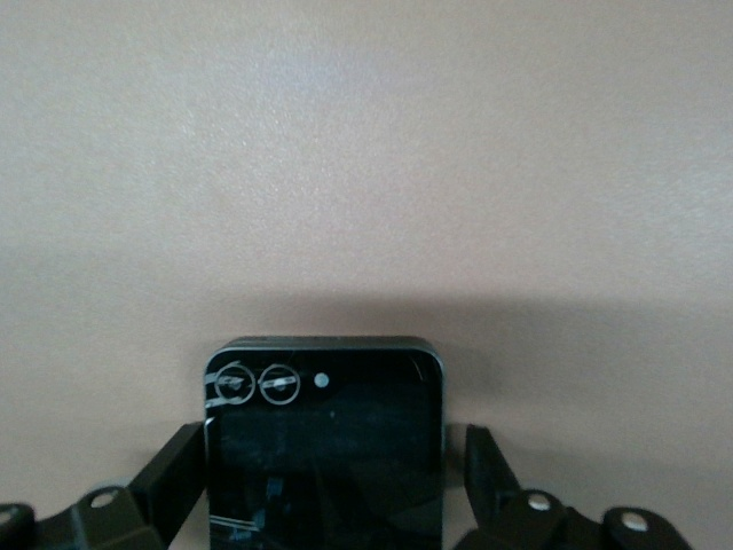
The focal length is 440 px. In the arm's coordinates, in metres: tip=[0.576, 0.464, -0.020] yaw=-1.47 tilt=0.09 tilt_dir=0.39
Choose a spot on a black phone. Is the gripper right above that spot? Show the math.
Black phone: pixel (326, 434)
Spot straight below the gripper: (340, 438)
Error right in the image ≈ -0.001 m
Error up in the image ≈ 0.014 m
Image right, in the arm's axes = (cos(yaw), sin(yaw)) = (cos(-1.47), sin(-1.47)) = (0.101, -0.995)
Image up, in the arm's axes = (-sin(yaw), cos(yaw)) = (0.995, 0.101)
Move = error right × image right + error up × image up = -0.001 × (0.101, -0.995) + 0.014 × (0.995, 0.101) = (0.014, 0.002) m
New position = tip + move = (0.576, 0.464) + (0.014, 0.002) = (0.590, 0.466) m
Length of the move = √(0.014² + 0.002²) = 0.014 m
Lined up (within 0.02 m)? 0.014 < 0.02, so yes
